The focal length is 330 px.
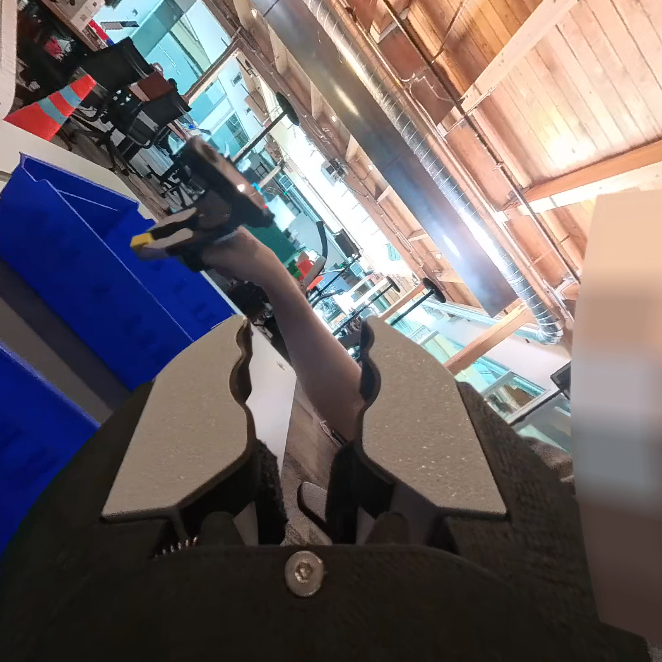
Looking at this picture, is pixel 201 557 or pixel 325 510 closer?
pixel 201 557

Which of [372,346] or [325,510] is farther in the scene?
[325,510]

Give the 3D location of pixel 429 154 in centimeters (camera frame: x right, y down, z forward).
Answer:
(104.4, -191.1, 381.5)

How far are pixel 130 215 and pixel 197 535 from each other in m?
0.58

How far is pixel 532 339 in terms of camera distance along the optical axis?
15.882ft

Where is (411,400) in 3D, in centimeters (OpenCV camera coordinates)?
(2.0, 1.8, 8.7)

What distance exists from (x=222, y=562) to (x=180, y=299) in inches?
21.44

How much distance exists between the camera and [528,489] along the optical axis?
6.7 centimetres

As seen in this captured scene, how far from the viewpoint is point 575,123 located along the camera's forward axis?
309.8 cm

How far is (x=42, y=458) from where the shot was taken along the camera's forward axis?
16.8cm

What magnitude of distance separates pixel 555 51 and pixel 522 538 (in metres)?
3.89

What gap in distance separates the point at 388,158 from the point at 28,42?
3.52 m

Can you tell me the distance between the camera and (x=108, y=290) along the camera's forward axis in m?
0.34

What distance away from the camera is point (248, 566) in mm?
48

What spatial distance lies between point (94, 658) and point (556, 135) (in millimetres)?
4293

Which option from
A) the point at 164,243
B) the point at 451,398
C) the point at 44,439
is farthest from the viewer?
the point at 164,243

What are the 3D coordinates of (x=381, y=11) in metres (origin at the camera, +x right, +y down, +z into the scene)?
(0.472, -3.153, 3.492)

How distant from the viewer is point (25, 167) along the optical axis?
323mm

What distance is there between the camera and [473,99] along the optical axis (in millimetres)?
3315

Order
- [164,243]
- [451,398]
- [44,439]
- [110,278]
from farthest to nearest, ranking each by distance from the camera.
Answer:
[164,243] → [110,278] → [44,439] → [451,398]

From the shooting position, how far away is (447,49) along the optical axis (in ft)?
11.90

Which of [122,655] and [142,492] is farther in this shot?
[142,492]

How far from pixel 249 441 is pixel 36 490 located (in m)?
0.19
